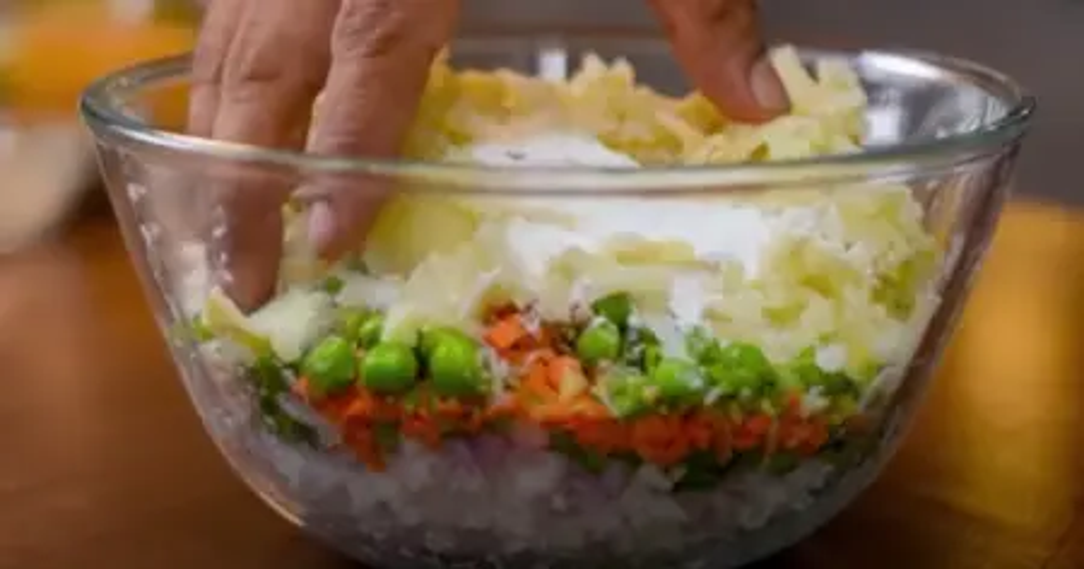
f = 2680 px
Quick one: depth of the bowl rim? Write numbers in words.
Twenty-one inches.

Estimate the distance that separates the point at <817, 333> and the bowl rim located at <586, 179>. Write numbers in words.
Three inches.

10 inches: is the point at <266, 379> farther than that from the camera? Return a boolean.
True

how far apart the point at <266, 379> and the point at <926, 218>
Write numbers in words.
Six inches.

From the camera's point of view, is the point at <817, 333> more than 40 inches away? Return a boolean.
False

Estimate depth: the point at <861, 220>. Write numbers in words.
Twenty-two inches.

